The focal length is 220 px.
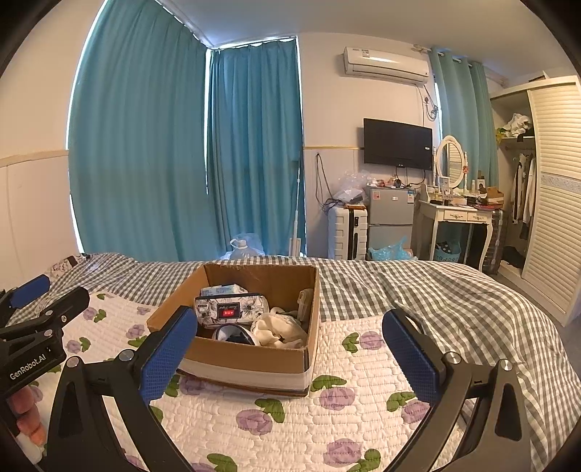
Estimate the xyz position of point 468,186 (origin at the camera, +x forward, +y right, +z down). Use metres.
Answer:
(1.713, 1.845, -0.593)

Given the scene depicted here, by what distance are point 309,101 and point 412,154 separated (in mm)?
1083

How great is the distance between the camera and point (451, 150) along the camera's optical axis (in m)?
1.64

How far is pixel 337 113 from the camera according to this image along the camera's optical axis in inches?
70.69

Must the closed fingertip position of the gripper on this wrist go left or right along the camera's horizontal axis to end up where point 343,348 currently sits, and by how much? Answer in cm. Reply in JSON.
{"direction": "right", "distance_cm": 8.7}

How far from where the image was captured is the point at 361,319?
0.39 meters

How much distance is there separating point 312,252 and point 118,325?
1959 millimetres

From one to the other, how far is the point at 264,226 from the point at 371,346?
6.454ft

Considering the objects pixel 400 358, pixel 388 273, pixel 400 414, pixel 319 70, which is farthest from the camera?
pixel 319 70

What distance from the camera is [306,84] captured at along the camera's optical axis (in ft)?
5.74

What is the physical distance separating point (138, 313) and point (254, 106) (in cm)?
211.2

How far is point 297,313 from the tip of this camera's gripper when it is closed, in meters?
0.28

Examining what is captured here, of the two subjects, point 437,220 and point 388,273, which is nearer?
point 388,273

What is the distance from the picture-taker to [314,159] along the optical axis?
6.428 feet

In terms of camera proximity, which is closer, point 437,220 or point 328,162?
point 437,220

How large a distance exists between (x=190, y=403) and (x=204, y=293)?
192mm

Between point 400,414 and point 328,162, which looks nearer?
point 400,414

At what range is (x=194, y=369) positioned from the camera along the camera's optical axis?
25.4 cm

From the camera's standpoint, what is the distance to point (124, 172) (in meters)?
0.95

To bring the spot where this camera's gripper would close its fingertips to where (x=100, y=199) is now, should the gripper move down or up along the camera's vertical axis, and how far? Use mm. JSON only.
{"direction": "up", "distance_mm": 257}

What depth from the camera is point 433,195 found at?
170.7 cm

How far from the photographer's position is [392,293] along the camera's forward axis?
0.46 meters

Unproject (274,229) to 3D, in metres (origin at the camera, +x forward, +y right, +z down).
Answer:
(2.221, -0.152, -0.141)

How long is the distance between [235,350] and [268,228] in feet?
6.61

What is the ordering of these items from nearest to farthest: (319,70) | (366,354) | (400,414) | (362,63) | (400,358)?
1. (400,358)
2. (400,414)
3. (366,354)
4. (362,63)
5. (319,70)

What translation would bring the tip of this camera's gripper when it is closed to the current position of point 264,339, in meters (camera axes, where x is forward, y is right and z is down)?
(0.163, -0.036, 0.098)

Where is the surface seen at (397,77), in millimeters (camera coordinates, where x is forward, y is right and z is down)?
(1543, 1051, -1622)
